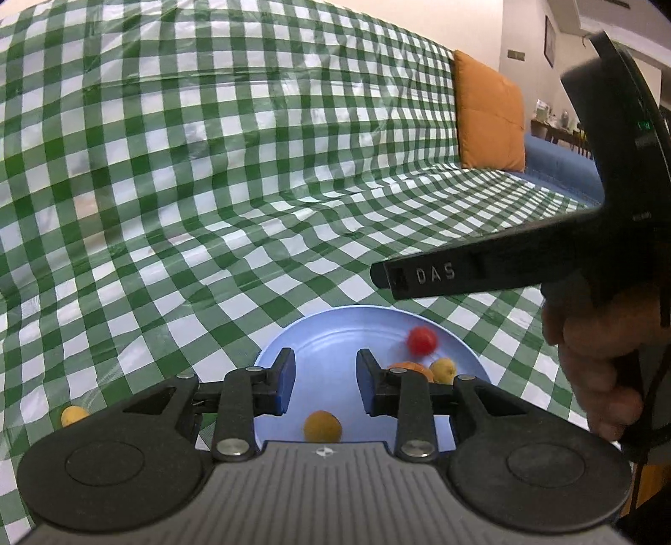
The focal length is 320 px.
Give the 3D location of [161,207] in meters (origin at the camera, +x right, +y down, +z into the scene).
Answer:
(-0.251, -0.095, 0.397)

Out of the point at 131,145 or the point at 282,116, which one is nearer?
the point at 131,145

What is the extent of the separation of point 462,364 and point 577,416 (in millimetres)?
140

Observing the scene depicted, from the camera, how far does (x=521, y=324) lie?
13.01 inches

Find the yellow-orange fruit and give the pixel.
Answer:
[321, 426]

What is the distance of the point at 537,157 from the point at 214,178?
52.08 inches

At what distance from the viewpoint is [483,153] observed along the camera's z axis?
958 millimetres

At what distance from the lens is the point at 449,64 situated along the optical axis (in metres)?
0.834

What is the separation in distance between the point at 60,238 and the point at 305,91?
1.538ft

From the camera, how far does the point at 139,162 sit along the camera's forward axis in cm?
35.3

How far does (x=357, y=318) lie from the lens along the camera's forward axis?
29.8cm

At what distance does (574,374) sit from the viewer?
100 millimetres

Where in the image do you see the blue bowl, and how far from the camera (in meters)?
(336,332), 0.291 meters

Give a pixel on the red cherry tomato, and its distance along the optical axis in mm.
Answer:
(420, 340), 274 mm

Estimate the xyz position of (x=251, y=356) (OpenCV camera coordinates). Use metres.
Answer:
(-0.074, 0.074, 0.263)

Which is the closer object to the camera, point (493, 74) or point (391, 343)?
point (391, 343)

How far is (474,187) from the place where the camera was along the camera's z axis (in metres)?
0.784

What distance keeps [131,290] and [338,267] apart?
256mm

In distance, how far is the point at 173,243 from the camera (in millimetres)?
392

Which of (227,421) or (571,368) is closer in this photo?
(227,421)
